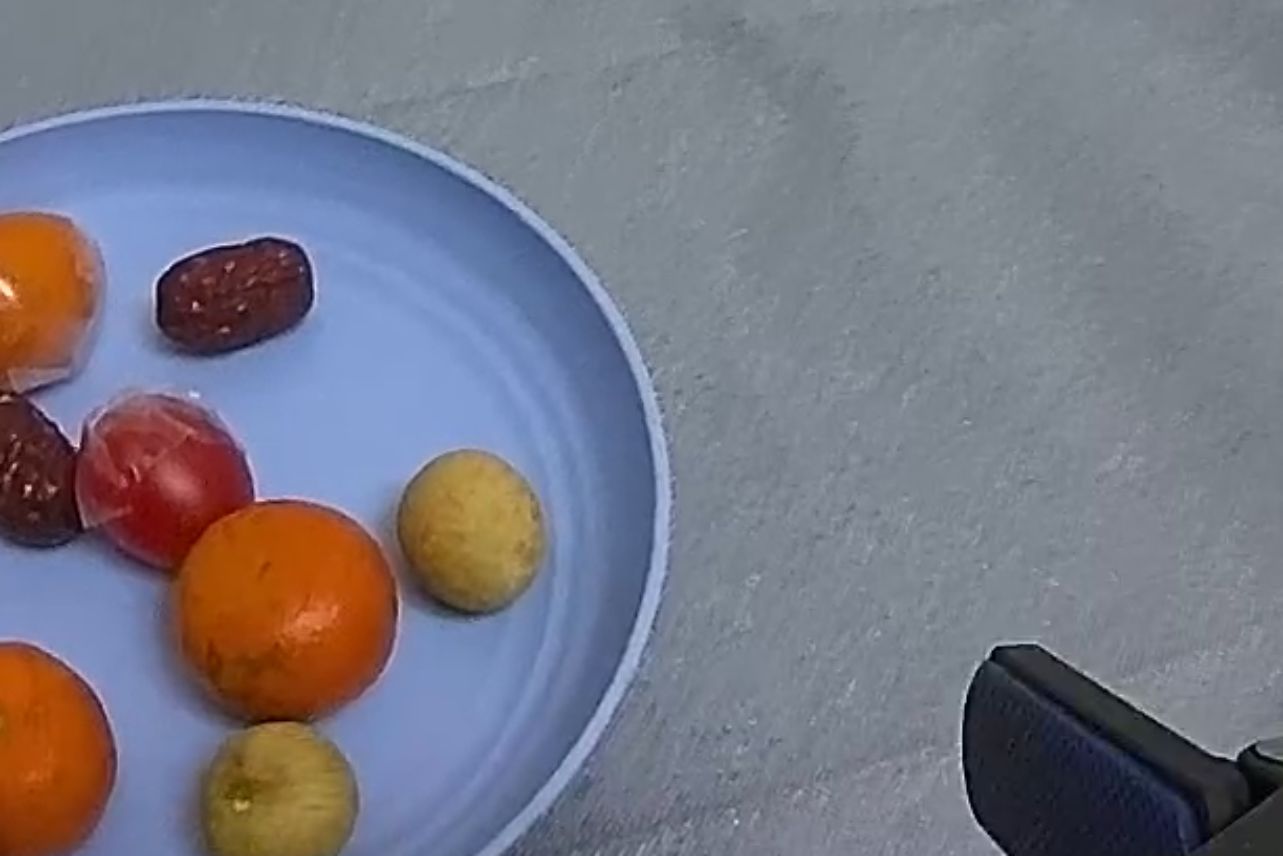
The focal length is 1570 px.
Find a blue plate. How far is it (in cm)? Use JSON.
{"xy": [453, 326], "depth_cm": 32.3}
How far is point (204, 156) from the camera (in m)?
0.345
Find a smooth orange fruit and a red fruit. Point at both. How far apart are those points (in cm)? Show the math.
Smooth orange fruit: at (290, 601), depth ≈ 25.6 cm
Red fruit: at (162, 468), depth ≈ 28.1 cm
Difference in the image plane ≈ 3.2 cm
Depth difference = 28.1 - 25.6 = 2.5 cm
Distance = sqrt(difference in the image plane^2 + depth difference^2) = sqrt(3.2^2 + 2.5^2) = 4.1 cm
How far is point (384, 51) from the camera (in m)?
0.392
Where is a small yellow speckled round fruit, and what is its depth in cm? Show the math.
Position in the image: (466, 517)
Opposite edges: (428, 466), (516, 597)
Size in the image = sqrt((516 - 428)^2 + (597 - 466)^2) = 158 px
Actual size ≈ 2.8 cm
Depth = focal length * actual size / size in the image = 1570 * 2.8 / 158 = 27.8 cm
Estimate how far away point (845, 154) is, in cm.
36.1
